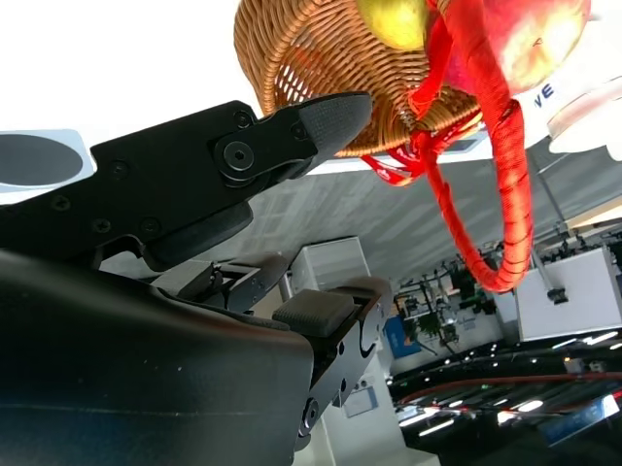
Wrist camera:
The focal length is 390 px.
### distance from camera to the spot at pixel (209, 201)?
~3.3 inches

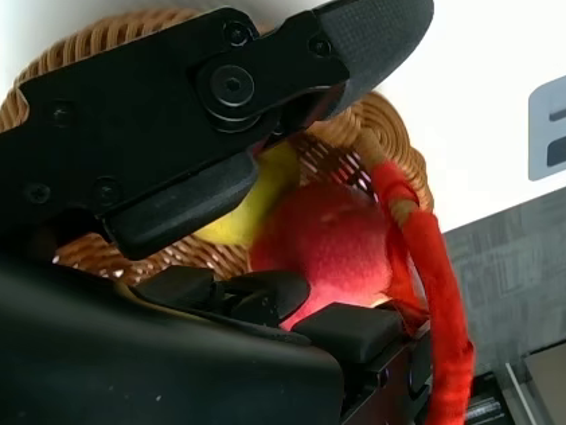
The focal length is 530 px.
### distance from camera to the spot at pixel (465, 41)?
~10.9 inches

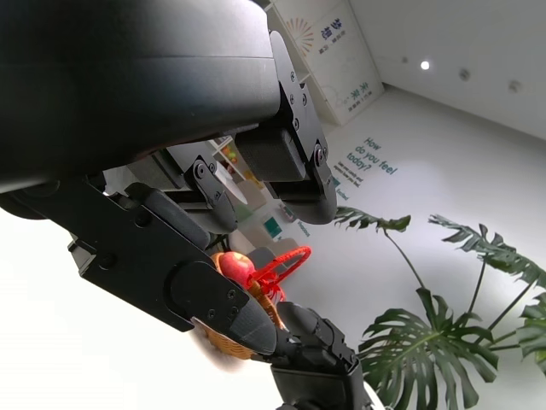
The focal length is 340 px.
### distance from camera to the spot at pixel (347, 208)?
~84.9 inches

